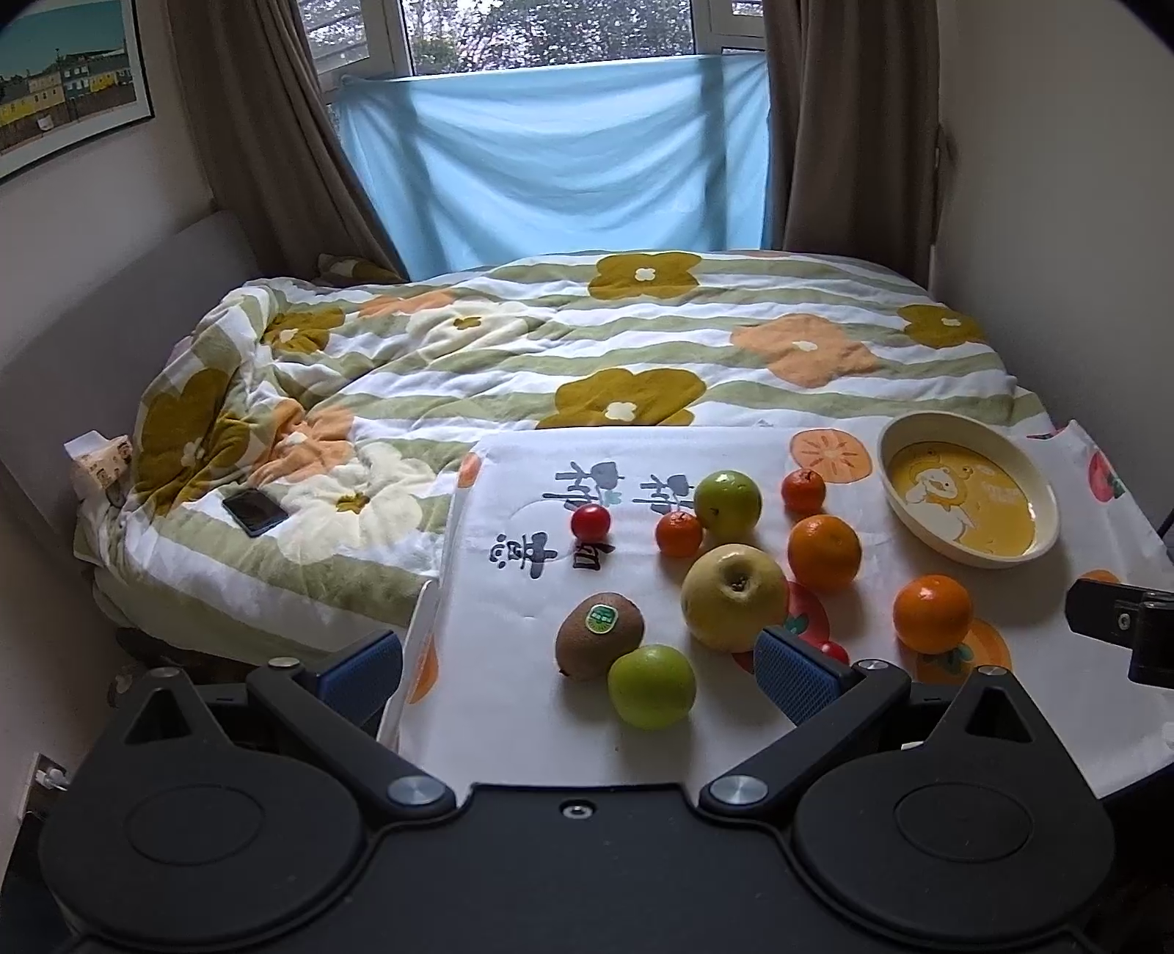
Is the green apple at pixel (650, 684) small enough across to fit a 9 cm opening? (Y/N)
Y.
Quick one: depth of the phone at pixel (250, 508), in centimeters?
80.5 cm.
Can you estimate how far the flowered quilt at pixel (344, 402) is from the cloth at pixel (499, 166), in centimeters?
94.8 cm.
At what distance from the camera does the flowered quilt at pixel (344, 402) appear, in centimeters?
101.2 cm.
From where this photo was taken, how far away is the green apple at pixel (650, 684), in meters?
0.301 m.
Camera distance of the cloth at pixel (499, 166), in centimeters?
141.8 cm.
